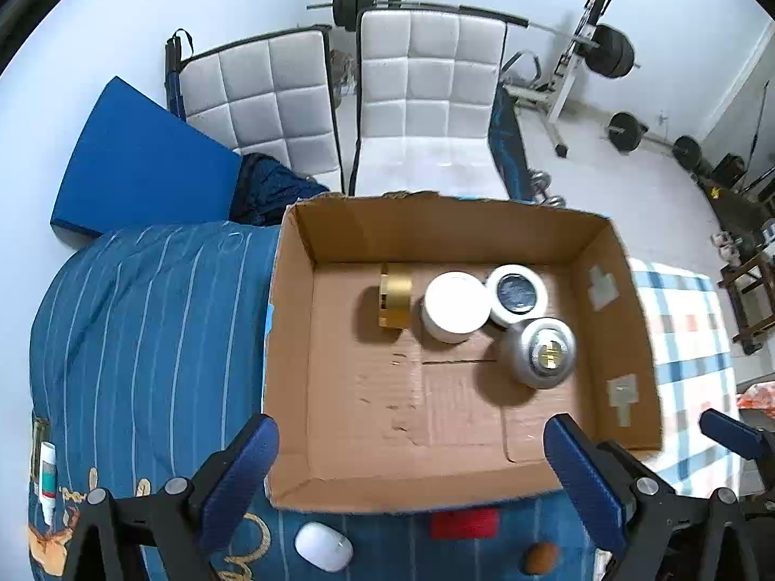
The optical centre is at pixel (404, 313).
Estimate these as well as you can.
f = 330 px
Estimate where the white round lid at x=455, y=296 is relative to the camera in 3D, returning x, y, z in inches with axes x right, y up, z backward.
1.9, 0.9, -13.3
